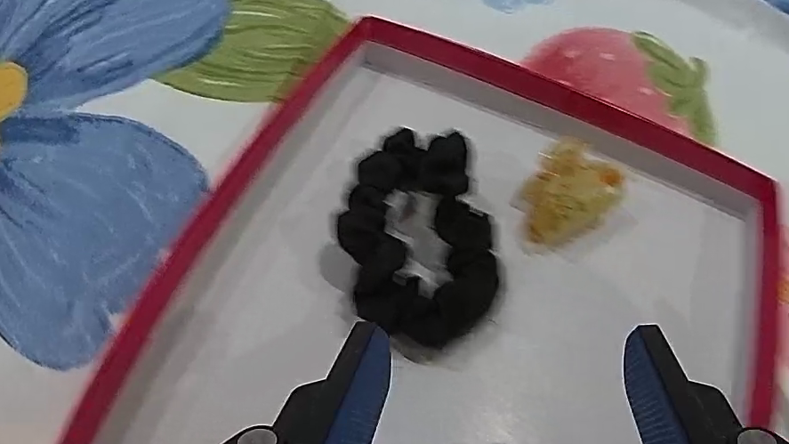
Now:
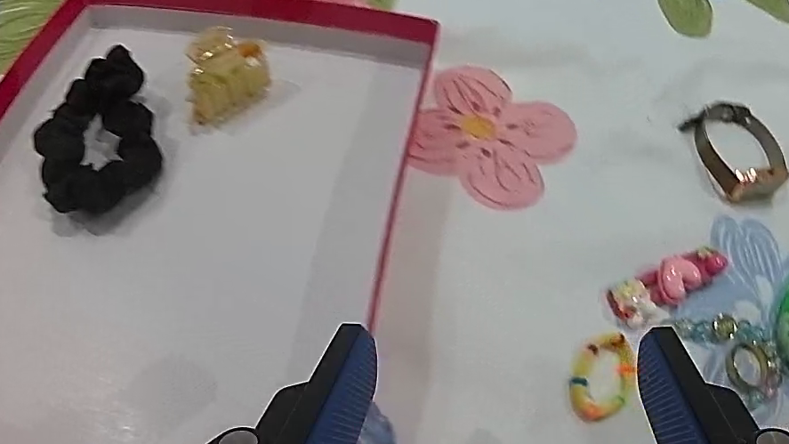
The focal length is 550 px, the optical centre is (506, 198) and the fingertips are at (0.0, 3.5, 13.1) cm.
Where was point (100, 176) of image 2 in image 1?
[438, 302]
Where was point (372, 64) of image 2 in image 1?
[701, 205]
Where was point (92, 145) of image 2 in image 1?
[420, 254]
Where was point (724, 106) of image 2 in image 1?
out of view
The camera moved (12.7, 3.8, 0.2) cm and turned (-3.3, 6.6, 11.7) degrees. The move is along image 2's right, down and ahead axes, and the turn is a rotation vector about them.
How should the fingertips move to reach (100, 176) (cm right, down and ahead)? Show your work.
In image 1: (438, 302)
Lens distortion: too large to triangulate
Depth by eye ~ 17.9 cm
Right of the camera ~ -16.5 cm
Down from the camera ~ -0.9 cm
From the fingertips = (right, down, depth) - fingertips = (-16.5, -0.9, 17.9) - (0.0, 3.5, 13.1) = (-16.5, -4.4, 4.8) cm
Between the fingers? no
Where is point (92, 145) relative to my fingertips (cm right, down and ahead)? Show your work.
In image 1: (420, 254)
Lens distortion: too large to triangulate
Depth by eye ~ 18.9 cm
Right of the camera ~ -18.0 cm
Down from the camera ~ -2.3 cm
From the fingertips = (right, down, depth) - fingertips = (-18.0, -2.3, 18.9) - (0.0, 3.5, 13.1) = (-18.0, -5.8, 5.8) cm
Between the fingers? no
